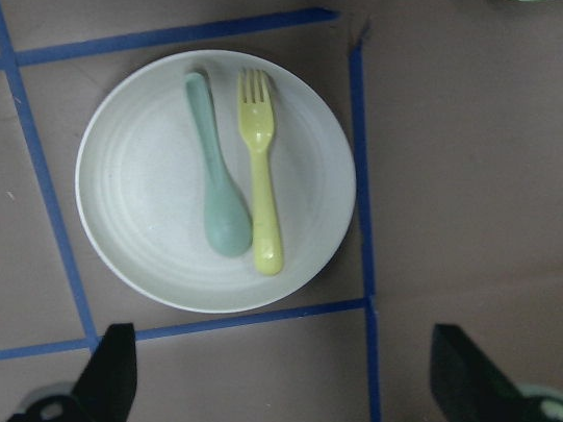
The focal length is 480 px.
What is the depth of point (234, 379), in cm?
43.8
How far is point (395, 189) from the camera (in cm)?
38.5
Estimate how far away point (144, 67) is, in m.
0.320
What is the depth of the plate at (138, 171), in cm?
36.1
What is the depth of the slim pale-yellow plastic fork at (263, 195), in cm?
37.2
